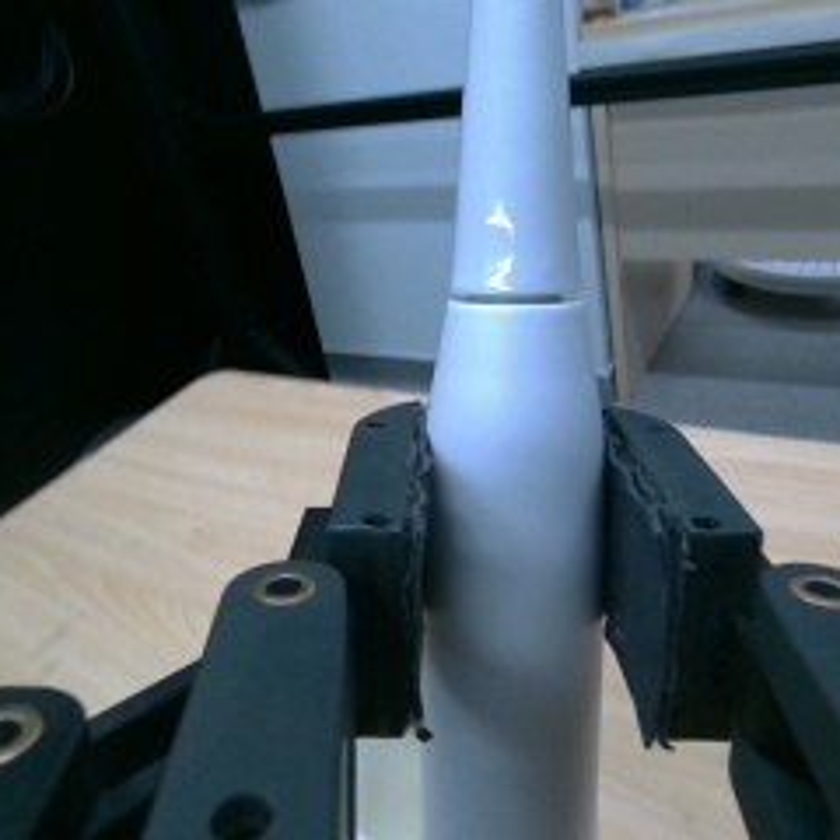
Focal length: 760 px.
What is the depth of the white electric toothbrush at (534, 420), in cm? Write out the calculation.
Real size ≈ 2.1 cm
Opposite edges: (428, 420), (600, 420)
Size in pixels = 600 − 428 = 172 px
Distance = focal length × real size / size in pixels = 760 × 2.1 / 172 = 9.3 cm
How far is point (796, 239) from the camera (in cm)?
126.4
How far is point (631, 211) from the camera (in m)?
1.369
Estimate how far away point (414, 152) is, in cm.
151.5
